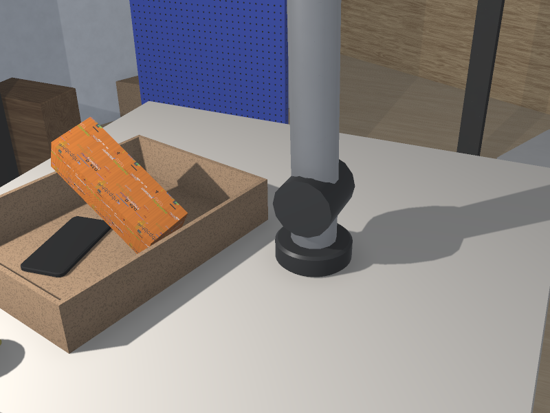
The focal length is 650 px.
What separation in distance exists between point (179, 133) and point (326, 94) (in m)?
0.624

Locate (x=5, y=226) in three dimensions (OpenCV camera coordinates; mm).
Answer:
(-422, 32, 1022)

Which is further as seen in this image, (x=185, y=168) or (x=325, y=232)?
(x=185, y=168)

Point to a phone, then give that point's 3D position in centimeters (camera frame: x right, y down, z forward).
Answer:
(66, 247), at (-31.7, 6.2, 99.3)

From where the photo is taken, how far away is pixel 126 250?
100.0 centimetres

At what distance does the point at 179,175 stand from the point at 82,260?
26.0 centimetres

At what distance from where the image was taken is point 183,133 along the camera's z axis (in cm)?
139.4

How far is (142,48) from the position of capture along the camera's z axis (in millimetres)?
2639

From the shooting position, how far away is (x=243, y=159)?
1.280m

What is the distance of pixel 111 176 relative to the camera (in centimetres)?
93.9

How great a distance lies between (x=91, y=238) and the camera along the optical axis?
3.329ft

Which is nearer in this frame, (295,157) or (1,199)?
(295,157)

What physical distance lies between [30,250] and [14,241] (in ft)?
0.135

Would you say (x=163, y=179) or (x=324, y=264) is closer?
(x=324, y=264)

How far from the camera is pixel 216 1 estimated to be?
240.3 centimetres

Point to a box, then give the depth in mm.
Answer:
(115,186), 934 mm

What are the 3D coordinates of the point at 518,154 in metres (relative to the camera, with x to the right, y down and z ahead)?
(0.869, -0.186, 2.334)

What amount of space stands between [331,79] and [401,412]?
0.407 meters

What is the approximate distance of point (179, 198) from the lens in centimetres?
113.9
